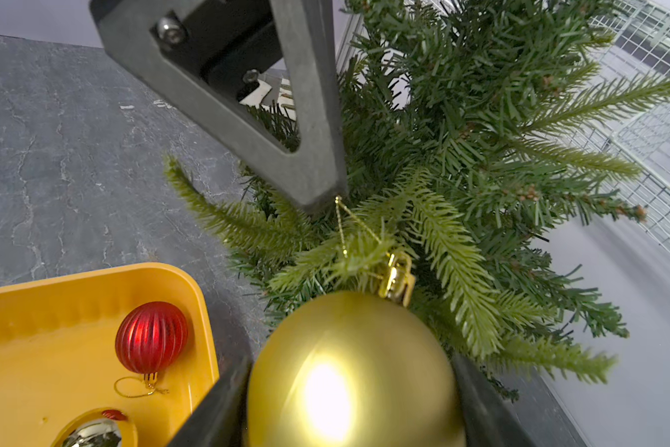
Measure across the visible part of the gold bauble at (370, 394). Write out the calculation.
Physical span ≈ 4.7 cm
Edges: (248, 394), (458, 394)
Apparent span = 458 − 248 = 210 px
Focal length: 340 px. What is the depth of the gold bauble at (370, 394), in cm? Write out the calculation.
Depth = focal length × physical span ÷ apparent span = 340 × 4.7 ÷ 210 = 7.6 cm
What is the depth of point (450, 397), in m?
0.07
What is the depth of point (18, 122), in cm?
44.4
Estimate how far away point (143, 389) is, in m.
0.30
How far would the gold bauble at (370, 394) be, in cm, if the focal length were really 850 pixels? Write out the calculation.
Depth = focal length × physical span ÷ apparent span = 850 × 4.7 ÷ 210 = 19.0 cm
